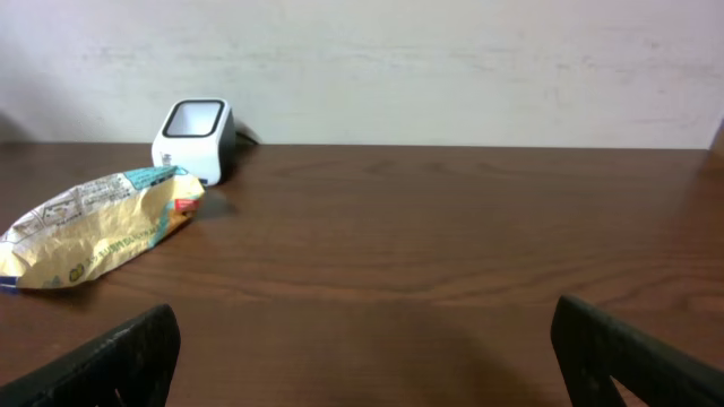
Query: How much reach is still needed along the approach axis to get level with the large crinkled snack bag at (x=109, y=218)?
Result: 23.4 cm
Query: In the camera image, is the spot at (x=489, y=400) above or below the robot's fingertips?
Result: below
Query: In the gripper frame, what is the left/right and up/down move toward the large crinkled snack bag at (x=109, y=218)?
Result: left by 23.9 cm, down by 8.7 cm
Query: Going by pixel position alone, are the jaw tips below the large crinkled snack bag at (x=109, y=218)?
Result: yes
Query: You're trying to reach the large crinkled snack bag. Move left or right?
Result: left
